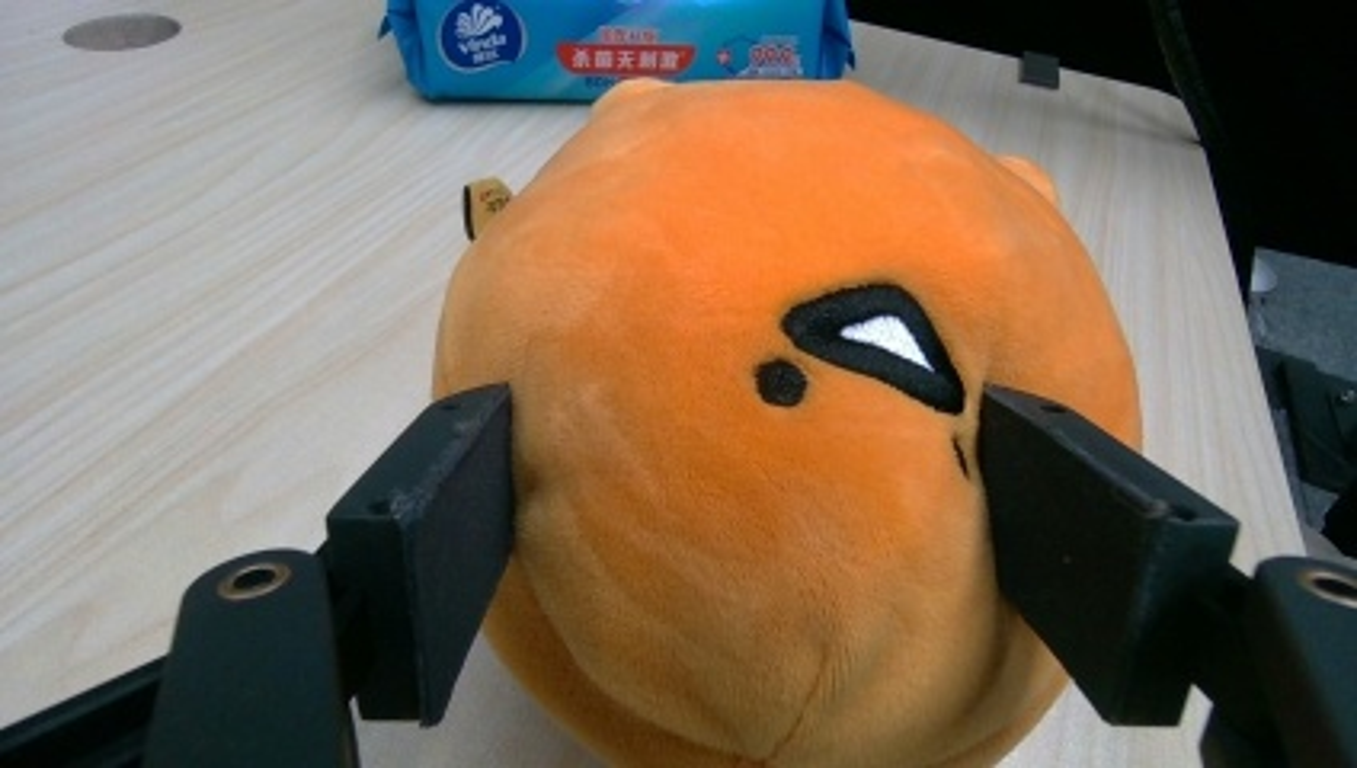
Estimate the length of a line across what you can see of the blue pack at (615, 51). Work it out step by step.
Real size ≈ 20.4 cm
Edges: (401, 51), (852, 51)
Size in the image = 852 - 401 = 451 px
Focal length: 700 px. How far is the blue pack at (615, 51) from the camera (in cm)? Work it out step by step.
Distance = focal length · real size / size in the image = 700 · 20.4 / 451 = 31.7 cm
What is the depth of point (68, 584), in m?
0.150
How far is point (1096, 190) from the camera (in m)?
0.306
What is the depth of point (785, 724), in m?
0.072
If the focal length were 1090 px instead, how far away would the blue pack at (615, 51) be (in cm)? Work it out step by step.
Distance = focal length · real size / size in the image = 1090 · 20.4 / 451 = 49.3 cm
